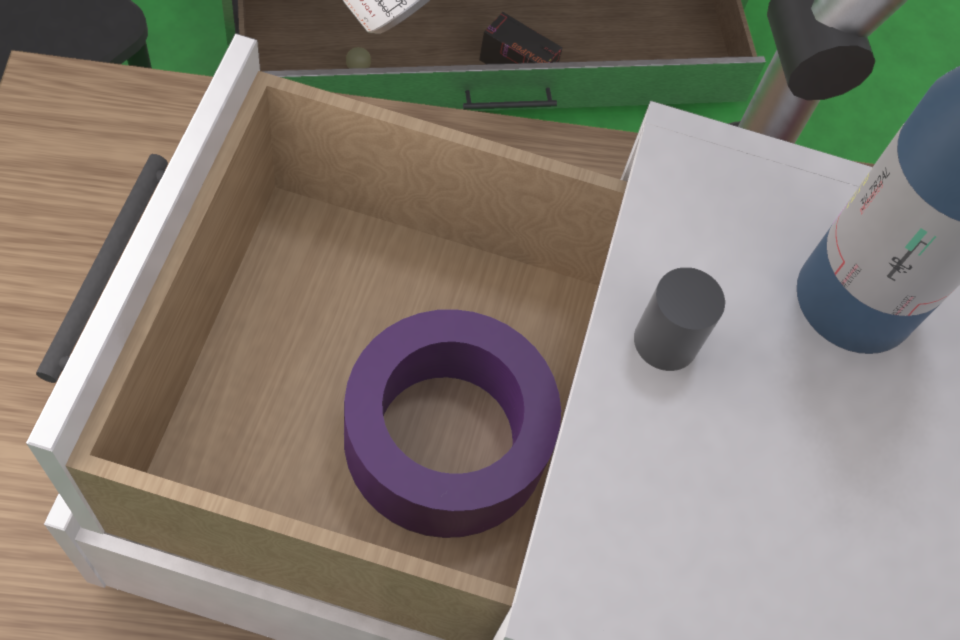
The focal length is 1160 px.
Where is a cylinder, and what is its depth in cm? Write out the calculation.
Position in the image: (679, 318)
Endpoints: (649, 363), (706, 274)
Apparent span = sqrt((706 - 649)**2 + (363 - 274)**2) = 106 px
Physical span ~ 5.0 cm
Depth = focal length * physical span / apparent span = 1160 * 5.0 / 106 = 54.7 cm
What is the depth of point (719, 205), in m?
0.583
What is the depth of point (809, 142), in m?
2.036
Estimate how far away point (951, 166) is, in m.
0.433
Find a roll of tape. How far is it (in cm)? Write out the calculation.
Position in the image: (473, 362)
Endpoints: (452, 309), (452, 537)
Apparent span = 537 - 309 = 228 px
Physical span ~ 12.4 cm
Depth = focal length * physical span / apparent span = 1160 * 12.4 / 228 = 63.1 cm
